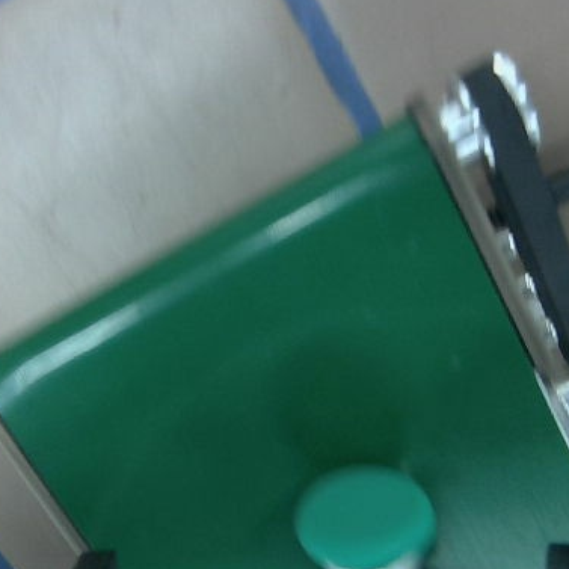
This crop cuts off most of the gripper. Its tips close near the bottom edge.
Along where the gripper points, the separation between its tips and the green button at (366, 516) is 5 cm.
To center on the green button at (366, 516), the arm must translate right.
